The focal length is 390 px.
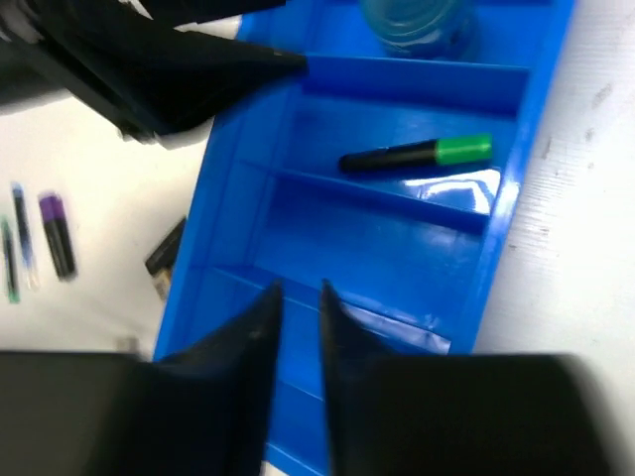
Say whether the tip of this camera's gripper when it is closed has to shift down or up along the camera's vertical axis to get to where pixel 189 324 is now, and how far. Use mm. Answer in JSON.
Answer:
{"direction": "down", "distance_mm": 43}

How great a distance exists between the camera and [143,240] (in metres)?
0.409

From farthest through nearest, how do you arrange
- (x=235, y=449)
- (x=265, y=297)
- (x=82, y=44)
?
(x=82, y=44)
(x=265, y=297)
(x=235, y=449)

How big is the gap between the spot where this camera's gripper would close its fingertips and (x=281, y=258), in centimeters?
18.2

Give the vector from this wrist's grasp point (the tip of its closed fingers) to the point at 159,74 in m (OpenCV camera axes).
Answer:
(-0.066, -0.094, 0.026)

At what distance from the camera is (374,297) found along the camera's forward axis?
29.3 cm

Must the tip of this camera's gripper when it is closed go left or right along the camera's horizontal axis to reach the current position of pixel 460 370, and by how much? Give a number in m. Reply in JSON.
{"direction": "right", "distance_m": 0.018}

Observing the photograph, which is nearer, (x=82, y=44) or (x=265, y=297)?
(x=265, y=297)

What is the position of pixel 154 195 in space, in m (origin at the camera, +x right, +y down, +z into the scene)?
(-0.172, -0.051, 0.407)

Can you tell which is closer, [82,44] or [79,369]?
[79,369]

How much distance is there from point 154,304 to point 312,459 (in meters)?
0.244

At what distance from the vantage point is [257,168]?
0.308 m

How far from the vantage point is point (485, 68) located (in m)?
0.219

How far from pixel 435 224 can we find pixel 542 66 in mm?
119

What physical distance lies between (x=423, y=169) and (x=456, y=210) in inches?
2.70

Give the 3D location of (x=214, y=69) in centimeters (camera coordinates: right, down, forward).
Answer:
(-5.1, -8.5, 18.9)

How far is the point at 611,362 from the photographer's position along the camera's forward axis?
231 mm

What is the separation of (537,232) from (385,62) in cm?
14.8

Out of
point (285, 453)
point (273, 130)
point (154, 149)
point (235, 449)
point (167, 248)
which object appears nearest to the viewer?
point (235, 449)

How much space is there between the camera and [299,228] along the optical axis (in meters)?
0.325

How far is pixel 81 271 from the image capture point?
0.449 metres

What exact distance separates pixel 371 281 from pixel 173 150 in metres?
0.250

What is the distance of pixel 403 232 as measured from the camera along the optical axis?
287 millimetres

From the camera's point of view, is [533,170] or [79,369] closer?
[79,369]

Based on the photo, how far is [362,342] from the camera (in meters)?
0.086

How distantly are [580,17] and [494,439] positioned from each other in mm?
318

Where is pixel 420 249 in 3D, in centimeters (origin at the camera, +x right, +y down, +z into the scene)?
(7.4, 0.4, 28.0)
